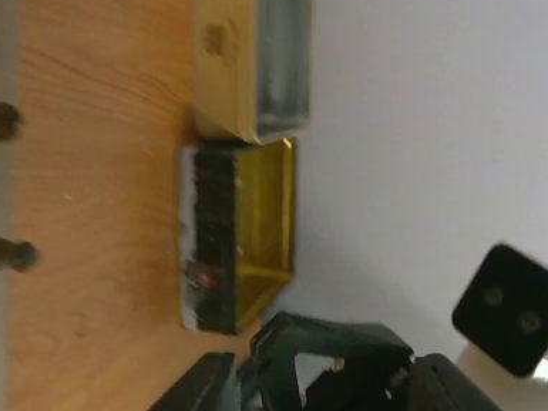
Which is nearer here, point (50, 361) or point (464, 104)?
point (50, 361)

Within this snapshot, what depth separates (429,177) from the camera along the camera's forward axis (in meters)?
0.693

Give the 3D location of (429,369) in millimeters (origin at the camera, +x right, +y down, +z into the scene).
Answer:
(23, 24, 82)

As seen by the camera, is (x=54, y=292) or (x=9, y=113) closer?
(x=9, y=113)

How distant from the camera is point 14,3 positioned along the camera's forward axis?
275 millimetres

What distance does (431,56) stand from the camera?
67.6 cm

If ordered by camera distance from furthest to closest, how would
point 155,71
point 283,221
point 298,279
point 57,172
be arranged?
point 298,279, point 283,221, point 155,71, point 57,172

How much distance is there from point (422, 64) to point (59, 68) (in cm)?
47.3

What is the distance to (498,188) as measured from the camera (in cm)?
66.7

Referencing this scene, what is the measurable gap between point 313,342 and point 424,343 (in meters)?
0.583

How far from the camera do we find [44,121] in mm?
333

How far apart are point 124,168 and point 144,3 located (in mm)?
123

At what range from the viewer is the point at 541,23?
631 mm

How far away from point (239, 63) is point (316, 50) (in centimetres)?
27.5

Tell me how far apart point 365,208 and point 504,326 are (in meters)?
0.517

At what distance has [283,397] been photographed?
18.7cm

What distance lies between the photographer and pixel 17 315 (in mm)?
331

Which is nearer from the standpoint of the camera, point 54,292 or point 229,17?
point 54,292

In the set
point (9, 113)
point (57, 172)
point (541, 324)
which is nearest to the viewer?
point (541, 324)

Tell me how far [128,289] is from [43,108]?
159mm

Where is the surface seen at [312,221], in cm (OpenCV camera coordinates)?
(5.3, 2.1, 74.9)

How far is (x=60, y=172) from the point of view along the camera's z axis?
1.151ft

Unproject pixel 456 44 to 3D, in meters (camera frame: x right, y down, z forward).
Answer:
(0.225, -0.199, 0.666)
